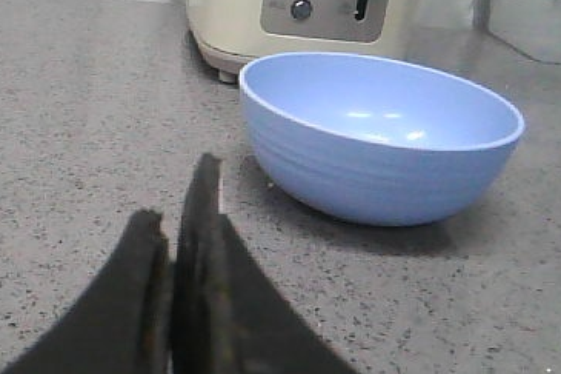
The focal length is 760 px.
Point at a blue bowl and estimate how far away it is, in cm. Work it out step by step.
Location: (345, 160)
Endpoints: (245, 122), (506, 159)
Size in pixels = √((506 - 245)² + (159 - 122)²) = 264 px
Actual size ≈ 11.4 cm
Distance = focal length × actual size / size in pixels = 760 × 11.4 / 264 = 32.8 cm
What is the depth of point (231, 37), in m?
0.52
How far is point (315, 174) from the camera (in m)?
0.33
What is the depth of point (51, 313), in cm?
27.3
